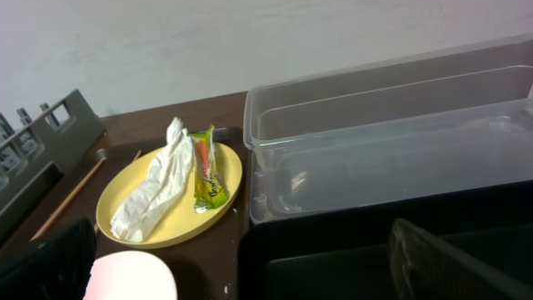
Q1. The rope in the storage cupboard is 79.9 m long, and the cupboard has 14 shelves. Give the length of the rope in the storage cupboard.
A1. 79.9 m

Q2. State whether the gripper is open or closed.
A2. It is open.

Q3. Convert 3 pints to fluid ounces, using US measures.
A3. Three US pints equal 48 US fluid ounces.

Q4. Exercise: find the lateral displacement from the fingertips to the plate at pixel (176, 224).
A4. left: 7.0 cm

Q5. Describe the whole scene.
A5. A dark tabletop stands against a pale wall, with a yellow plate holding a white cloth and a green packet. A clear plastic bin and a black bin are on the right, while a grey rack is on the left. A pale pinkish round item is partly visible at the bottom.

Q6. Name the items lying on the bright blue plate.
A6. The plate is yellow rather than blue, and it holds a crumpled white cloth and a green wrapped packet.

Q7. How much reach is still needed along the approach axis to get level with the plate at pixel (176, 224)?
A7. 19.0 cm

